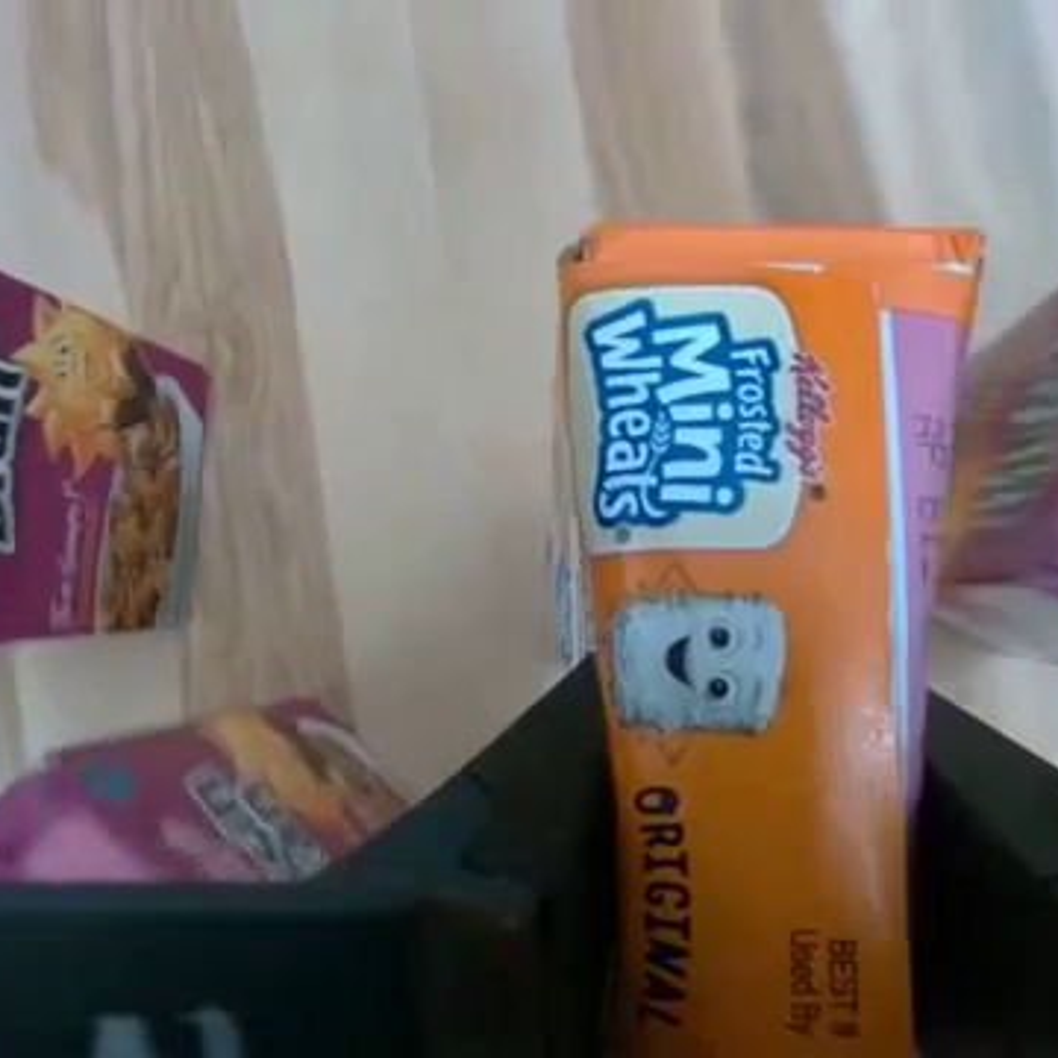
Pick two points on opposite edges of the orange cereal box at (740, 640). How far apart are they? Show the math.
Actual span ≈ 2.4 cm
Edge pixels: (589, 640), (924, 640)
Span in the image = 924 - 589 = 335 px
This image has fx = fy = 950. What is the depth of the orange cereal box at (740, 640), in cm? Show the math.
Distance from the camera = focal length * actual span / span in the image = 950 * 2.4 / 335 = 6.8 cm
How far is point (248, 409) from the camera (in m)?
0.260
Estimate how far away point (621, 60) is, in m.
0.267
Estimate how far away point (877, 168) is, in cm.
26.4
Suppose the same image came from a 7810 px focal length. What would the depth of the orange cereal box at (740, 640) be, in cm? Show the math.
Distance from the camera = focal length * actual span / span in the image = 7810 * 2.4 / 335 = 56.0 cm
